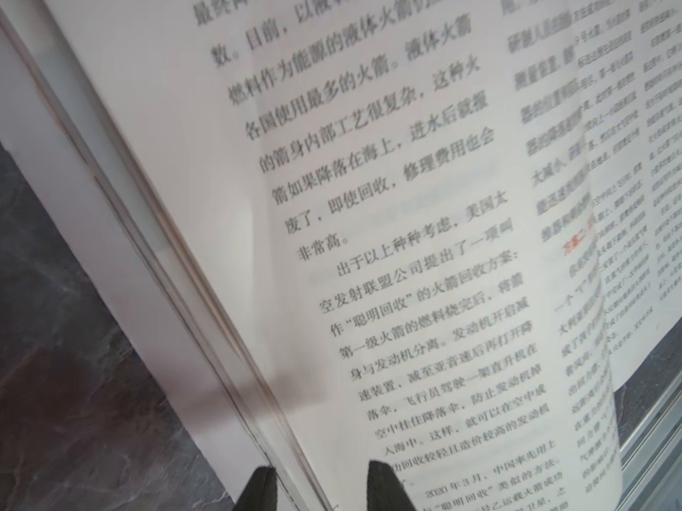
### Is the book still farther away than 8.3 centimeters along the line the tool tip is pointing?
no

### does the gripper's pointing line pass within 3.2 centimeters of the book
no

